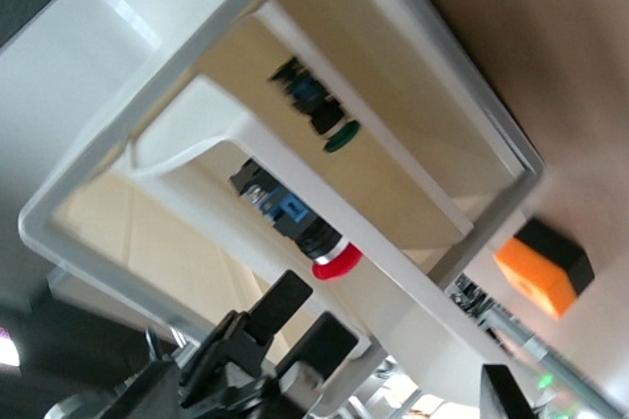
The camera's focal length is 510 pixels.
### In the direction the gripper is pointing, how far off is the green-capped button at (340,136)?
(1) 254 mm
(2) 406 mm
(1)

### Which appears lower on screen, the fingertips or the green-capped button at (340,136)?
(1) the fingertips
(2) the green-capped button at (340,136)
(1)

